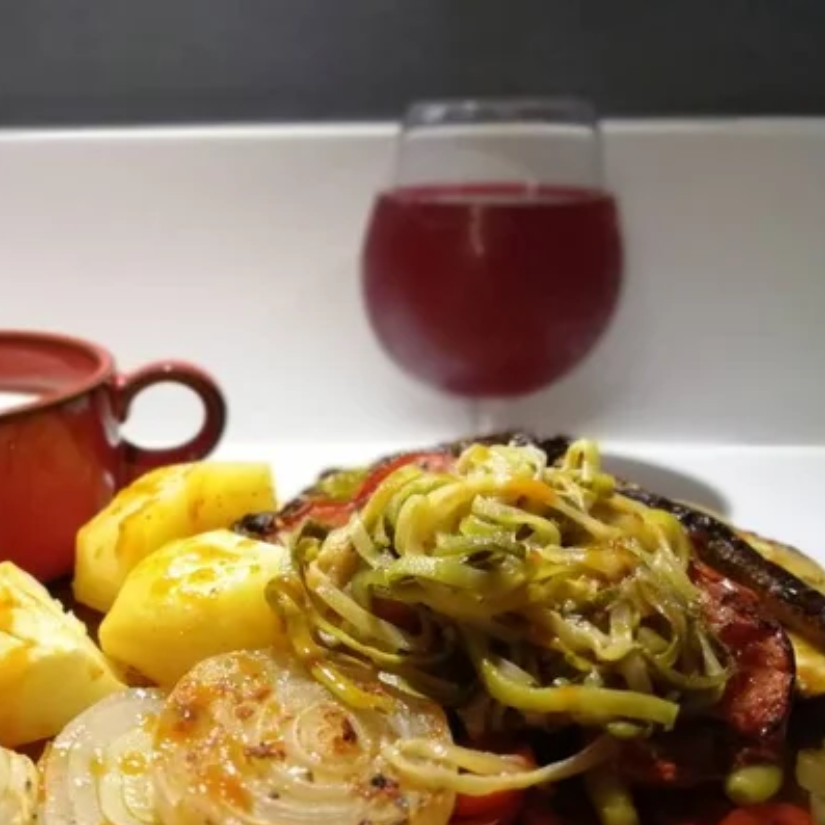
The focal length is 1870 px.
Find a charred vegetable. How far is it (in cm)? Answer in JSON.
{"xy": [294, 778], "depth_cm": 44.4}
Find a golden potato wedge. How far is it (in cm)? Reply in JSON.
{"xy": [9, 663], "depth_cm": 50.0}
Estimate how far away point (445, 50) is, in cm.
76.0
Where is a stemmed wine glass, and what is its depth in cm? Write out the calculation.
Location: (493, 246)
Edge pixels: (468, 395), (516, 100)
Size in pixels = sqrt((516 - 468)**2 + (395 - 100)**2) = 299 px
True size ~ 11.1 cm
Distance from the camera = focal length * true size / size in pixels = 1870 * 11.1 / 299 = 69.4 cm
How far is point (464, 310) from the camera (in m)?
0.685
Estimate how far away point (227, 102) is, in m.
0.777
